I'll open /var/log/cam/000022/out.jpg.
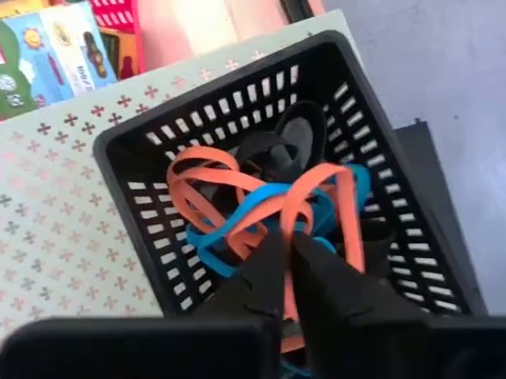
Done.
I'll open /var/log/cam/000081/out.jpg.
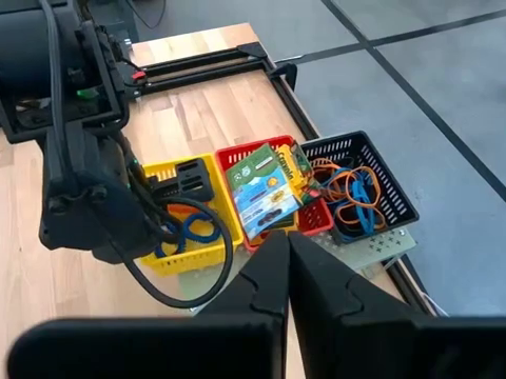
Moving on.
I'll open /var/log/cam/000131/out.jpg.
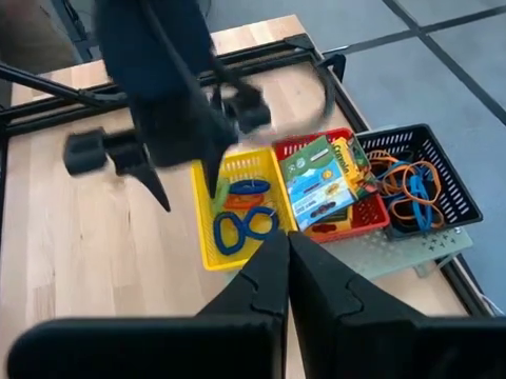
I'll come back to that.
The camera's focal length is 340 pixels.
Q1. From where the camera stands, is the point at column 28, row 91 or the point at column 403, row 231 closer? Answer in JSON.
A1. {"estimate": "point at column 403, row 231"}

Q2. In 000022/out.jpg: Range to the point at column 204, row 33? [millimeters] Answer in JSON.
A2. {"estimate_mm": 335}

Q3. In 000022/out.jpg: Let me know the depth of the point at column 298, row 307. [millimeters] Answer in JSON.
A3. {"estimate_mm": 94}

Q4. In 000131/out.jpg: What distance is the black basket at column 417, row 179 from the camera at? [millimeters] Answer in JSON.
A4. {"estimate_mm": 446}

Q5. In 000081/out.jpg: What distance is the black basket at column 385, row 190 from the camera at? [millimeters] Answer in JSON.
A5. {"estimate_mm": 463}

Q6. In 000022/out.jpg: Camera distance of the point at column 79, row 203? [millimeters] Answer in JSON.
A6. {"estimate_mm": 190}

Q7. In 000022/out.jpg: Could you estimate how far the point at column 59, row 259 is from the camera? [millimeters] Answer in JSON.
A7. {"estimate_mm": 188}

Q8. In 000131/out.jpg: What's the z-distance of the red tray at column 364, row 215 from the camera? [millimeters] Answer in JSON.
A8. {"estimate_mm": 434}

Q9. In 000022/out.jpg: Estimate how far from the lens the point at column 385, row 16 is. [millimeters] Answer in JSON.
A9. {"estimate_mm": 1243}

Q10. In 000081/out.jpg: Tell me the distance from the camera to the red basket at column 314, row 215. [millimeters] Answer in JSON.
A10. {"estimate_mm": 436}

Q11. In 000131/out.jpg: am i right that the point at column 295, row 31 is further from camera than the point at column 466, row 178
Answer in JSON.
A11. {"estimate": false}

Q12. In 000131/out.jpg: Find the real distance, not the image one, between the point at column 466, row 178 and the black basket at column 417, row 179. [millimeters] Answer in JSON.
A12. {"estimate_mm": 1466}

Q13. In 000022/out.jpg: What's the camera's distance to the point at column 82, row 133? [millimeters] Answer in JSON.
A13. {"estimate_mm": 192}

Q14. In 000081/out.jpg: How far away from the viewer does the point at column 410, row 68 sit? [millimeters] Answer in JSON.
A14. {"estimate_mm": 2290}

